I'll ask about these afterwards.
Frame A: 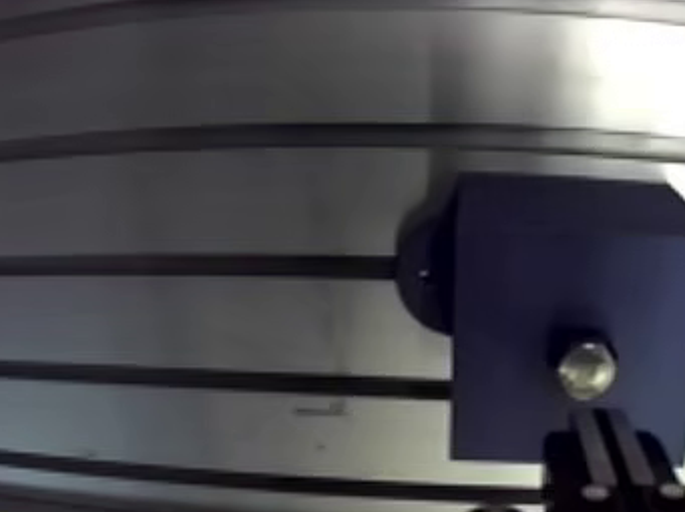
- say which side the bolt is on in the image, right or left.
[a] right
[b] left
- a
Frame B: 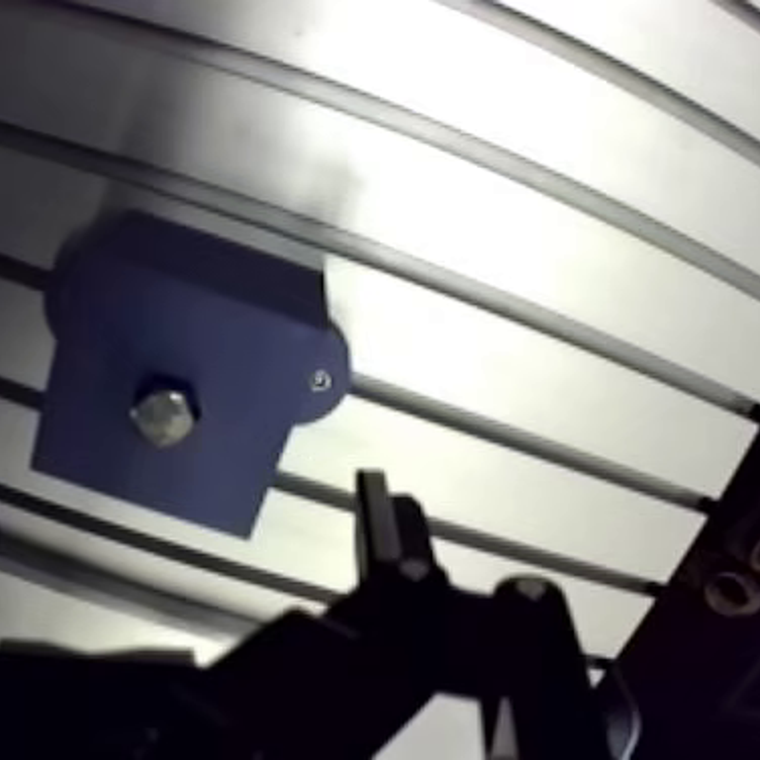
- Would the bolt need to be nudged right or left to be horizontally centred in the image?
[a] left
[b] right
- b
